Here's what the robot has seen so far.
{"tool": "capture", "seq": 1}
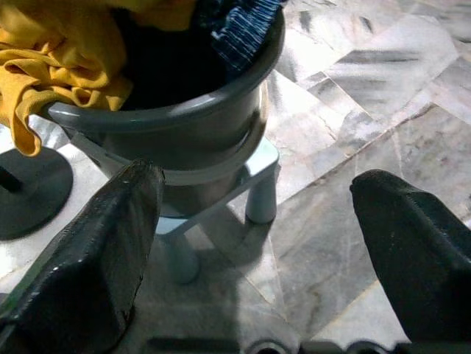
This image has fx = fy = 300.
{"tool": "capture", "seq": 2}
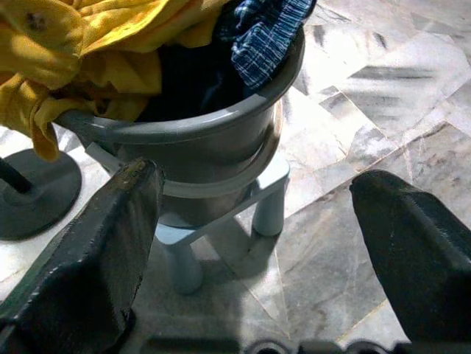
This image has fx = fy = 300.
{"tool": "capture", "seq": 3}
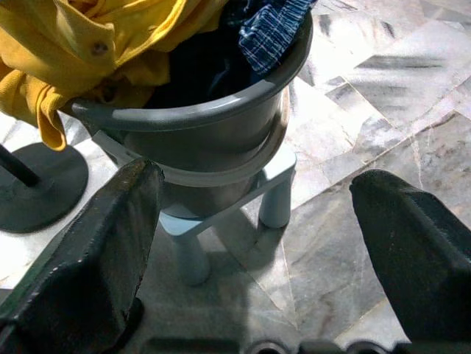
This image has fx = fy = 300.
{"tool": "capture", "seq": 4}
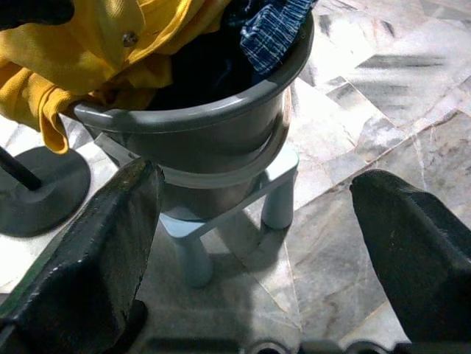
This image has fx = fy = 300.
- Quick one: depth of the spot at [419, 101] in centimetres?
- 95.1 centimeters
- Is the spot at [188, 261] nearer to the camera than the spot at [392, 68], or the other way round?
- the spot at [188, 261]
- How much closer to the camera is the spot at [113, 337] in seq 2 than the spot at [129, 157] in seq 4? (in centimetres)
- 20.3 centimeters
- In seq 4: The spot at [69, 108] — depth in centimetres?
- 25.1 centimeters
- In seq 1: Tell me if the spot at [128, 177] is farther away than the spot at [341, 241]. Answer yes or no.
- no
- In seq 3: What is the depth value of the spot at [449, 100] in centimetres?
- 95.6 centimeters
